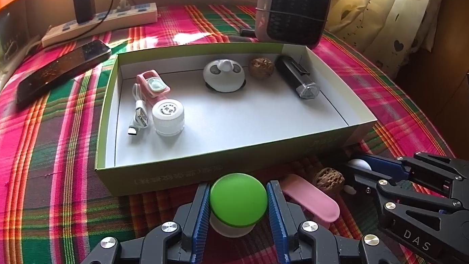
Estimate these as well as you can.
If the pink clip tows the green-lidded white jar at 238,199 behind it, which way is the pair heading in the image, right or left?
=> Left.
If a robot that mixes up left and right were told to grab the one on the right in this view, which of the pink clip or the green-lidded white jar at 238,199 would it grab?
=> The pink clip.
Under the convention that brightness falls off with distance from the lens in a depth image, which object shows up more dimly, the black torch or the white capped jar at 167,116?
=> The black torch.
